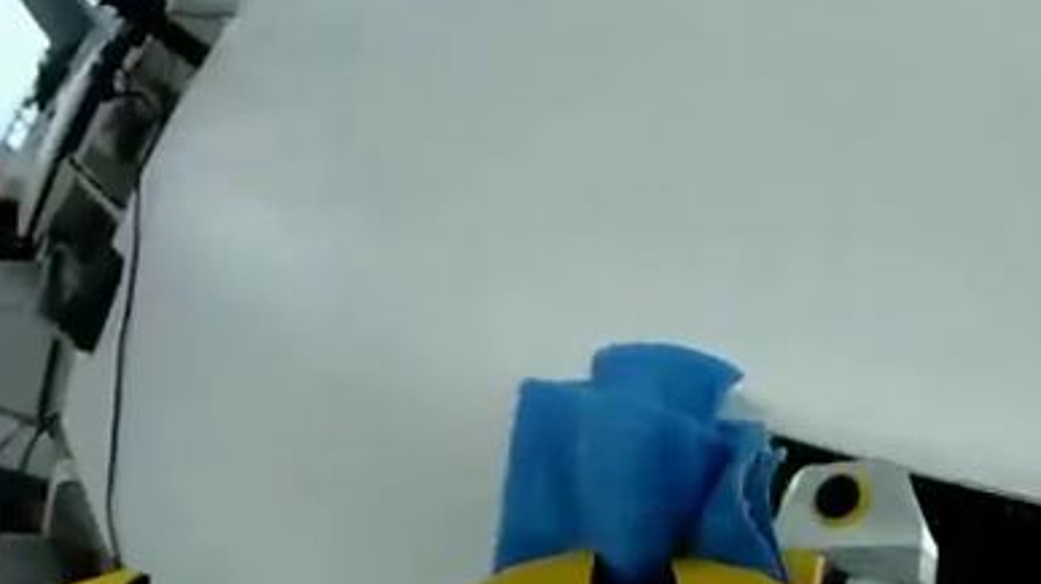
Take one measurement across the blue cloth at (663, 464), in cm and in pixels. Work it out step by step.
Real span ≈ 5.8 cm
Endpoints: (509, 464), (776, 464)
Span in the image = 776 - 509 = 267 px
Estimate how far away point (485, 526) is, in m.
0.156
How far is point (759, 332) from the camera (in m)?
0.145
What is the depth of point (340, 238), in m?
0.227
